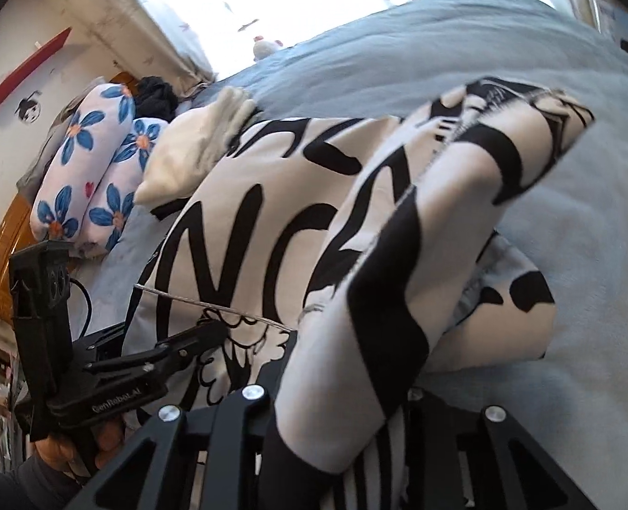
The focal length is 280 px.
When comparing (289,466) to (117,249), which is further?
(117,249)

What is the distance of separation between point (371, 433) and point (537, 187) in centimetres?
25.2

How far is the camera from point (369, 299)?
59mm

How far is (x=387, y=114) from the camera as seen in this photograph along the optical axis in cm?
34.1

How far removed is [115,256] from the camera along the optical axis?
0.72m

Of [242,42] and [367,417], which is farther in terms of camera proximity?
[242,42]

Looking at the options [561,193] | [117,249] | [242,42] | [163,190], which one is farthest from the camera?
[242,42]

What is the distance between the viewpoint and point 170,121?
1.09 m

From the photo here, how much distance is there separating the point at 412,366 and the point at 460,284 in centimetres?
2.4

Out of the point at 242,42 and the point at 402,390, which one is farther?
the point at 242,42

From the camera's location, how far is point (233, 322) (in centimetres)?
18.7

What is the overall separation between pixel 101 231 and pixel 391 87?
3.032ft

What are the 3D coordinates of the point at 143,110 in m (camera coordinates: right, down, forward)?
(-0.760, -0.645, 0.941)

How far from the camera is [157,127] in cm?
93.8

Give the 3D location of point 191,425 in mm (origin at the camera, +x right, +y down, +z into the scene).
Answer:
(-38, 50, 67)

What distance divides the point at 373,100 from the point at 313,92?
0.18 metres

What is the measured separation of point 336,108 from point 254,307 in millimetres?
370

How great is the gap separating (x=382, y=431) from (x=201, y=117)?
715mm

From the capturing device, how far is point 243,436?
6.0 cm

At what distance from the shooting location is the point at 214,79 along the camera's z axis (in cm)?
122.3

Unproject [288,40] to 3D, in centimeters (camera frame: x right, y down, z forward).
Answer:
(-14.2, -103.3, 104.4)

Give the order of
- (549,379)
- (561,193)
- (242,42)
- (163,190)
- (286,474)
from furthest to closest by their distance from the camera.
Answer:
(242,42), (163,190), (561,193), (549,379), (286,474)

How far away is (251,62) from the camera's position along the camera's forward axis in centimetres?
117.5
